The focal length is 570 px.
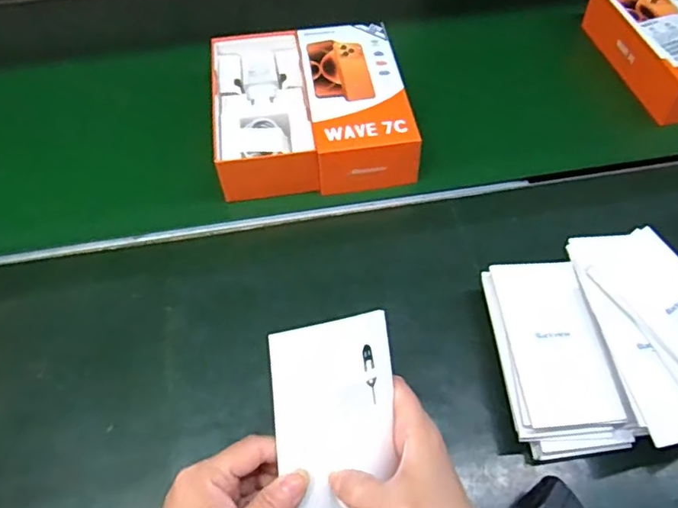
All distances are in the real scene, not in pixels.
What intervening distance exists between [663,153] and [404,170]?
0.841 ft

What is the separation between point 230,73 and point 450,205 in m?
0.262

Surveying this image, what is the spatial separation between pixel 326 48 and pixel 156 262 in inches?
10.40

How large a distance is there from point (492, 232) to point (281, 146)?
204 millimetres

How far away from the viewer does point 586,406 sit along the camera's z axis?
1.230 ft

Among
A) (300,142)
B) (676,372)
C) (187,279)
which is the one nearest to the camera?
(676,372)

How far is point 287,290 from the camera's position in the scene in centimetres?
45.5

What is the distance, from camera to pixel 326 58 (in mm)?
550

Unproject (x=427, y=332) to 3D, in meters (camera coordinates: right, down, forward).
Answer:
(0.070, 0.062, 0.449)

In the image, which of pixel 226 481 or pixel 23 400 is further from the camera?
pixel 23 400

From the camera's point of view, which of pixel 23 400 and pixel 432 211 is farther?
pixel 432 211

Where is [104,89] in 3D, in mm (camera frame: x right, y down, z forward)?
(-231, -162, 565)

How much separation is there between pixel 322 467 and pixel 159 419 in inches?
5.89

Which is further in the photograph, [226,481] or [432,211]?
[432,211]

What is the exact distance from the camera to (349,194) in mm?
514

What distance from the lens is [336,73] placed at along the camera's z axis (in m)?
0.535

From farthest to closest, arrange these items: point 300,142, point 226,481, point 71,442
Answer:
point 300,142 → point 71,442 → point 226,481

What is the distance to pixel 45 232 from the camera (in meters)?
0.552

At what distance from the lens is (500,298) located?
1.351 feet

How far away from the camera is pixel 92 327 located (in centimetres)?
45.6

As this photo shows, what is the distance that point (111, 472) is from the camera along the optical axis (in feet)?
1.331

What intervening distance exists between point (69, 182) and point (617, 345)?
50.1 cm

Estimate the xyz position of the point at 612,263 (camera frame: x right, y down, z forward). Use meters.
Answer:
(0.204, 0.007, 0.414)
